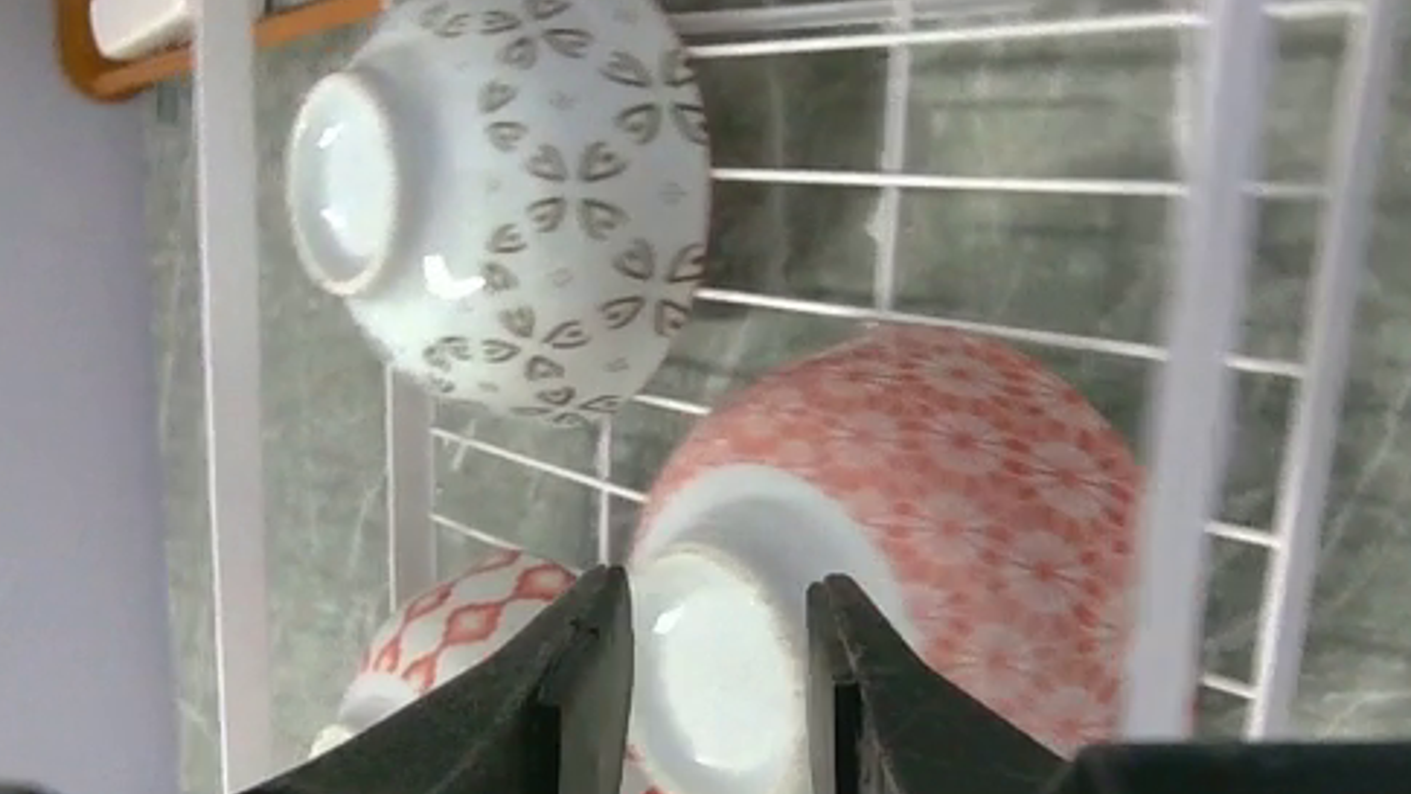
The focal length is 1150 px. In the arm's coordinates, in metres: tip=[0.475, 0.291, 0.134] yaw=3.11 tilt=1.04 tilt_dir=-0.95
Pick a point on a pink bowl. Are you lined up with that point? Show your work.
Pink bowl: at (949, 466)
Going straight down, the gripper lands at: (917, 546)
Error right in the image ≈ -0.001 m
Error up in the image ≈ 0.011 m
Image right, in the arm's axes = (cos(yaw), sin(yaw)) = (cos(3.11), sin(3.11)) = (-1.000, 0.032)
Image up, in the arm's axes = (-sin(yaw), cos(yaw)) = (-0.032, -1.000)
Move = error right × image right + error up × image up = -0.001 × (-1.000, 0.032) + 0.011 × (-0.032, -1.000) = (0.001, -0.011) m
New position = tip + move = (0.475, 0.291) + (0.001, -0.011) = (0.476, 0.280) m
Distance to move = √(0.001² + (-0.011)²) = 0.011 m
Lined up (within 0.02 m)? 0.011 < 0.02, so yes
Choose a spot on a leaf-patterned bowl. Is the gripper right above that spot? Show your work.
Leaf-patterned bowl: at (496, 181)
Going straight down, the gripper lands at: (917, 546)
Error right in the image ≈ -0.107 m
Error up in the image ≈ 0.062 m
Image right, in the arm's axes = (cos(yaw), sin(yaw)) = (cos(3.11), sin(3.11)) = (-1.000, 0.032)
Image up, in the arm's axes = (-sin(yaw), cos(yaw)) = (-0.032, -1.000)
Move = error right × image right + error up × image up = -0.107 × (-1.000, 0.032) + 0.062 × (-0.032, -1.000) = (0.105, -0.065) m
New position = tip + move = (0.475, 0.291) + (0.105, -0.065) = (0.580, 0.226) m
Distance to move = √(0.105² + (-0.065)²) = 0.123 m
Lined up (within 0.02 m)? 0.123 ≥ 0.02, so no
